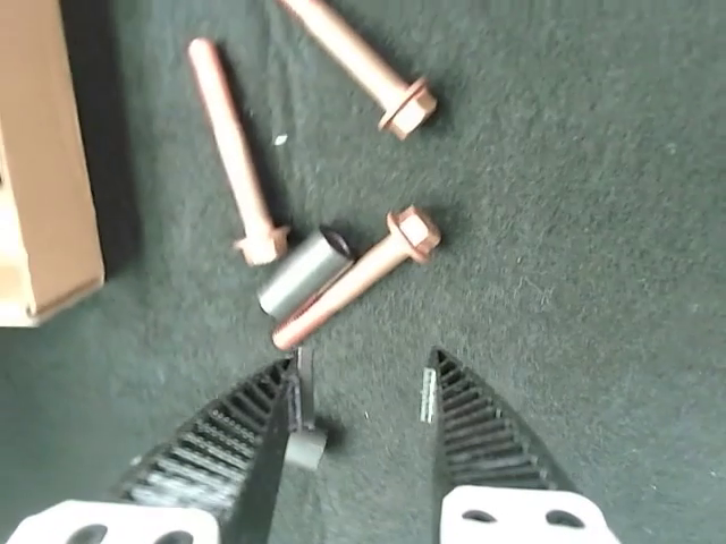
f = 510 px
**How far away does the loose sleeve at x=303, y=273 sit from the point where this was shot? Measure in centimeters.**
16.6

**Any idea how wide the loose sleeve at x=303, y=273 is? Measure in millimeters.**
17

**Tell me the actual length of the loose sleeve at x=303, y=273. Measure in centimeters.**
3.7

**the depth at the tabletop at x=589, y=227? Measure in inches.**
6.6

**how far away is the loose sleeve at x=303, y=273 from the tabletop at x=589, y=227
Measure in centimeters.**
9.4

